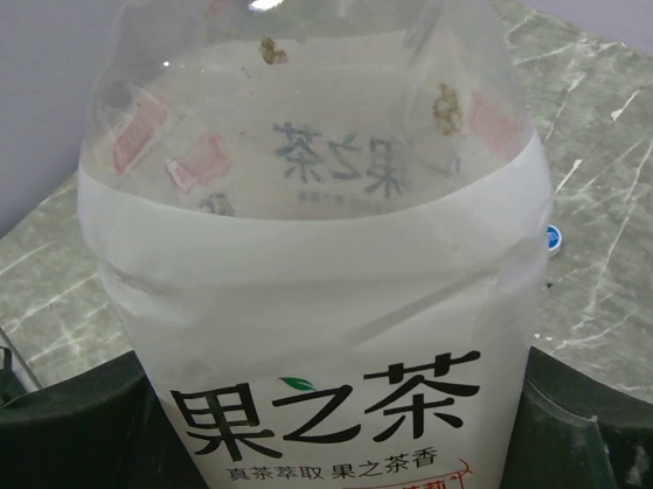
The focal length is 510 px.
<question>Give the depth of pixel (509, 152) relative to the camera. In centimeters, please.</question>
<answer>About 6.9 cm</answer>
<question>Give the depth of pixel (265, 384) relative to the camera. In centimeters, please.</question>
<answer>About 7.3 cm</answer>
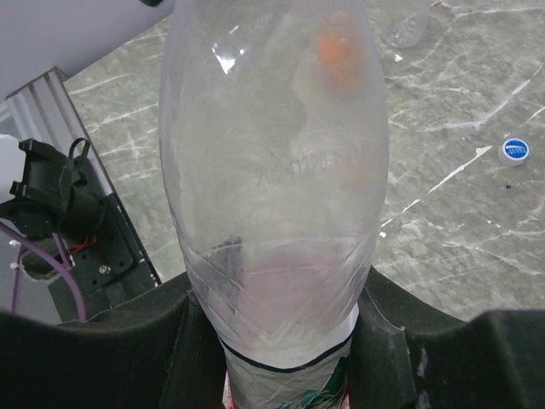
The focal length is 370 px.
<question>Give the depth of pixel (256, 293) relative to the camera. In centimeters, please.</question>
<answer>About 7.7 cm</answer>
<question>Give the depth of pixel (487, 202) relative to the camera. In centimeters, please.</question>
<answer>About 41.4 cm</answer>
